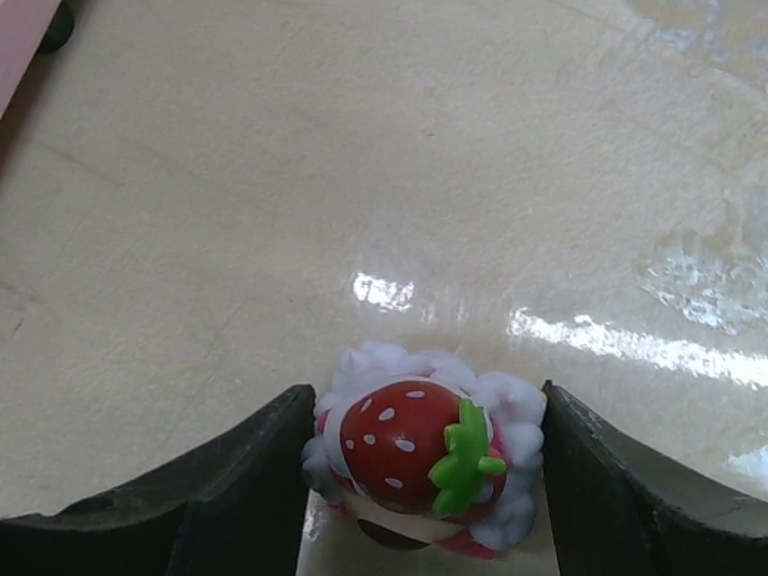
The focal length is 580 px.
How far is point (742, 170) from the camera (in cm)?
15.6
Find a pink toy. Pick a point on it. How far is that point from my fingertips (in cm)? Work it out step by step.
Where the fingertips would meet: at (427, 399), depth ≈ 14.9 cm
Pink toy: at (426, 449), depth ≈ 10.9 cm
Forward = object depth - fingertip depth = 10.9 - 14.9 = -4.0 cm
Right of the fingertips ≈ 0.0 cm
Down from the fingertips ≈ 0.5 cm
Distance = sqrt(forward^2 + right^2 + down^2) = sqrt((-4.0)^2 + 0.0^2 + 0.5^2) = 4.0 cm
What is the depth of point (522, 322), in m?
0.157
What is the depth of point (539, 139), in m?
0.164
